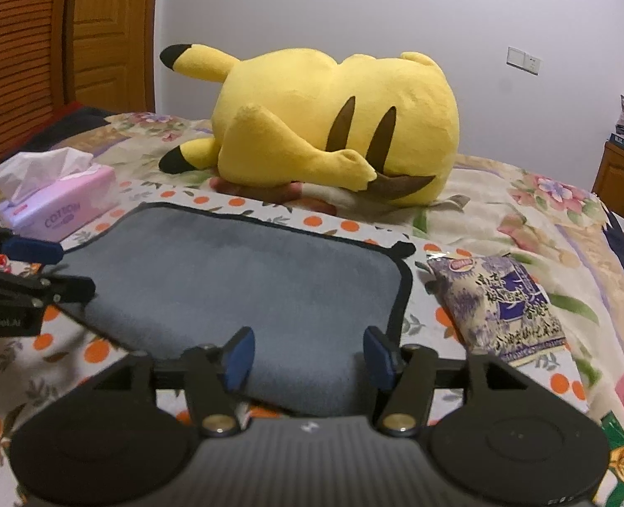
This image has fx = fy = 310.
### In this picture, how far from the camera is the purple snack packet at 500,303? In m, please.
0.206

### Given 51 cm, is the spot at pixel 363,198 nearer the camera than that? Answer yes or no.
yes

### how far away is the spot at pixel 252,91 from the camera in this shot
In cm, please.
38.3

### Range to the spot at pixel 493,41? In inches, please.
37.4

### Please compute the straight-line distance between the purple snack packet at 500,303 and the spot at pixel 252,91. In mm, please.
394

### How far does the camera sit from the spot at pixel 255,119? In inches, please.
12.7

